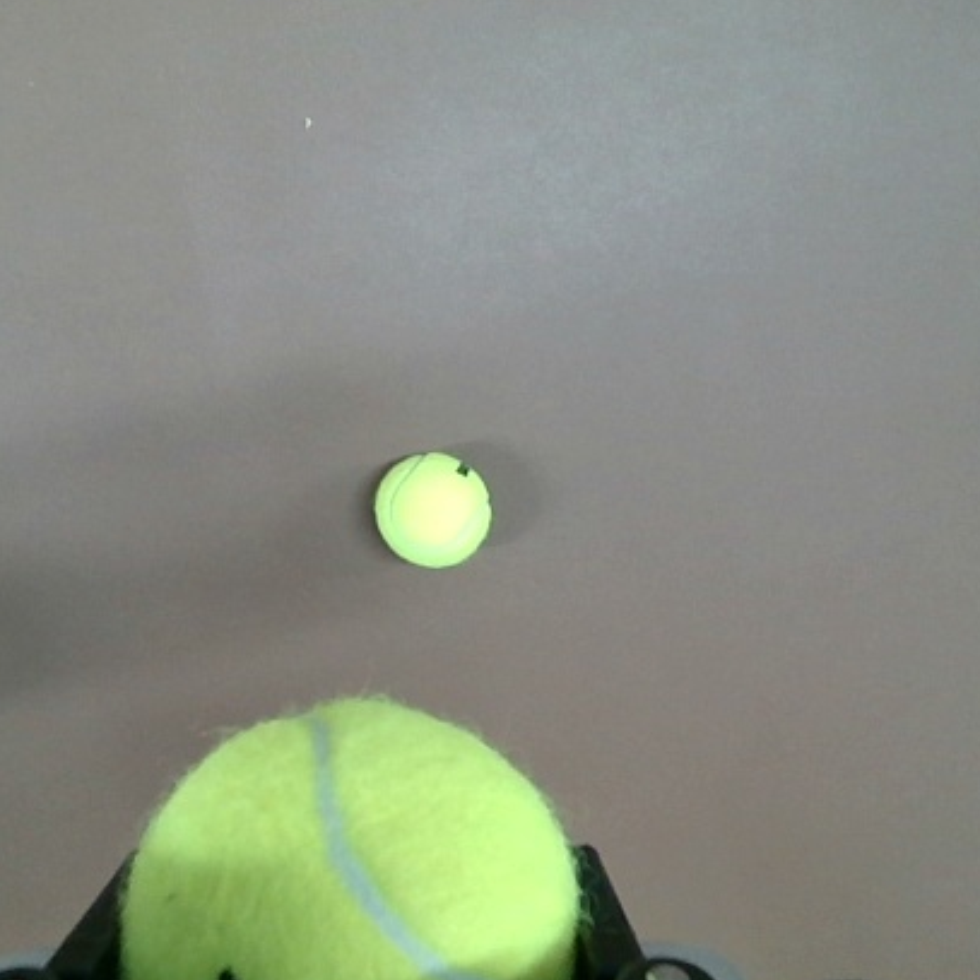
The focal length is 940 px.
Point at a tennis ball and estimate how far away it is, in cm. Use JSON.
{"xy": [352, 901], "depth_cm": 11.0}
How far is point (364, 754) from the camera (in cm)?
12.6
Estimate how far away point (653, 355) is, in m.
0.56
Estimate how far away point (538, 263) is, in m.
0.55
